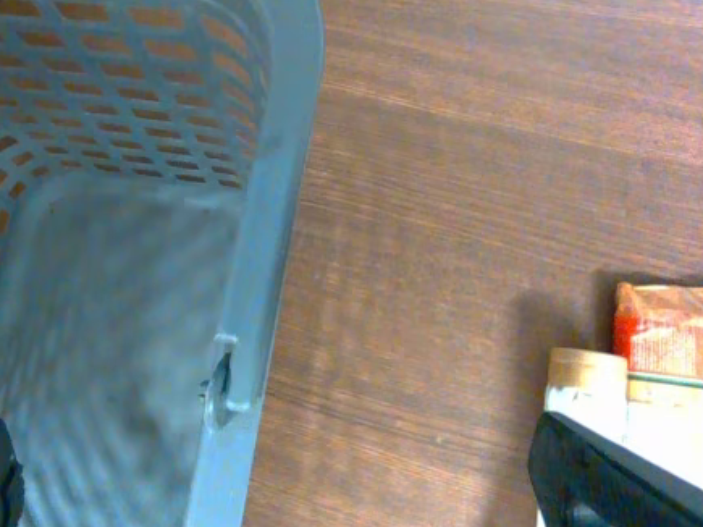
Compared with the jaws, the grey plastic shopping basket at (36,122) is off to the left.
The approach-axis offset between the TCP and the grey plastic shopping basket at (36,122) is 11.4 in.
